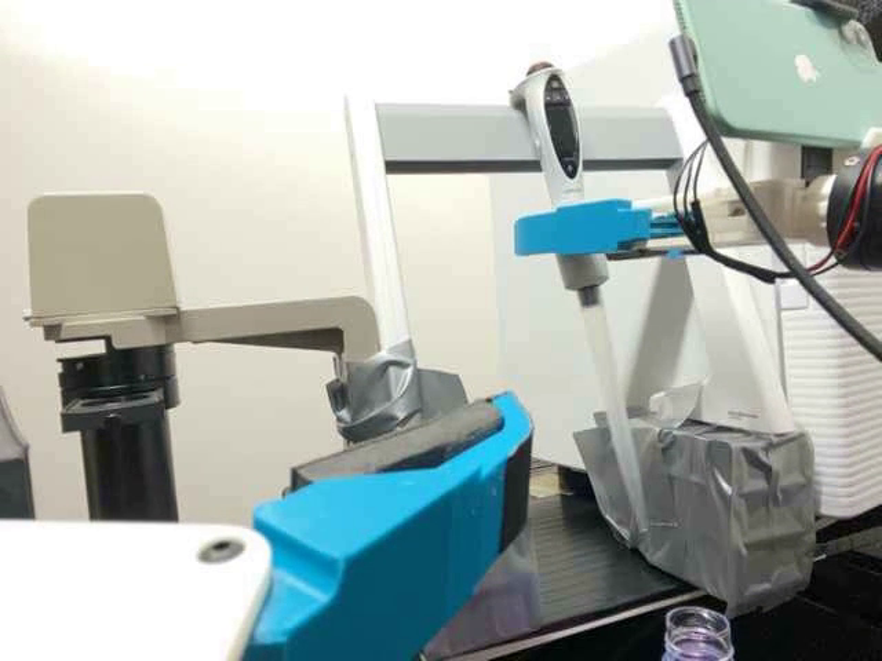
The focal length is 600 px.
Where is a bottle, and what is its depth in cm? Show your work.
Pixel: (696, 636)
Edges: (666, 634), (729, 634)
Apparent size = 729 - 666 = 63 px
Actual size: about 3.4 cm
Distance from the camera = focal length * actual size / apparent size = 600 * 3.4 / 63 = 32.4 cm
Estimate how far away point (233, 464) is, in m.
1.122
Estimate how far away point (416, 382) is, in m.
0.372
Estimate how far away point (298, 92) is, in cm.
112.9
